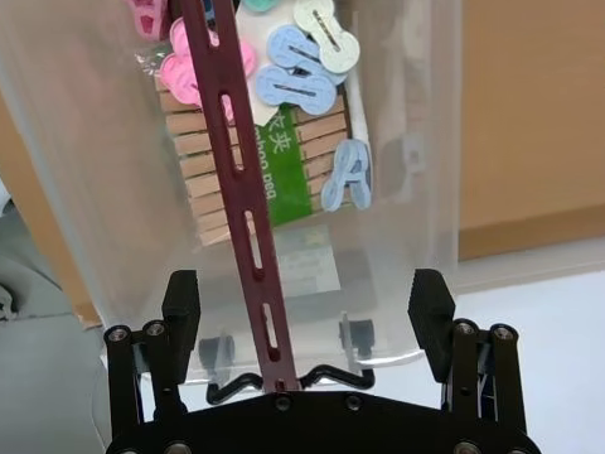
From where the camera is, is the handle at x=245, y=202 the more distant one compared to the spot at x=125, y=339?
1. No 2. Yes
2
